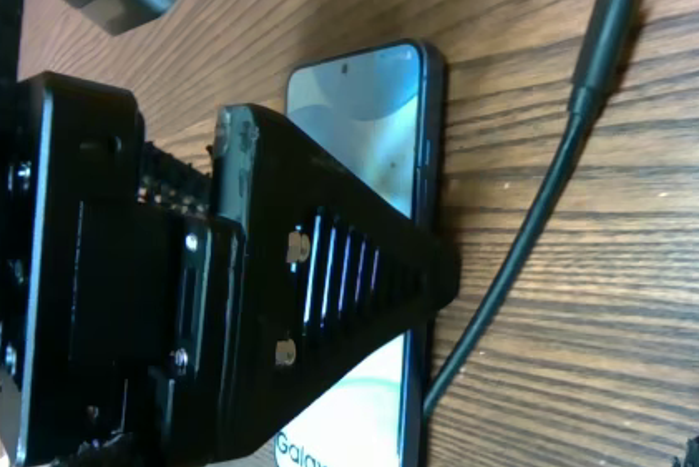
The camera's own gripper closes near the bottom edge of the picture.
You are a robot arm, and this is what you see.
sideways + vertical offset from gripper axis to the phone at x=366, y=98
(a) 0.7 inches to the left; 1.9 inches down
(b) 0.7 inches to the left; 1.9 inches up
b
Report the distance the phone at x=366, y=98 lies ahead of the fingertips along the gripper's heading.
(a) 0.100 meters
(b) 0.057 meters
a
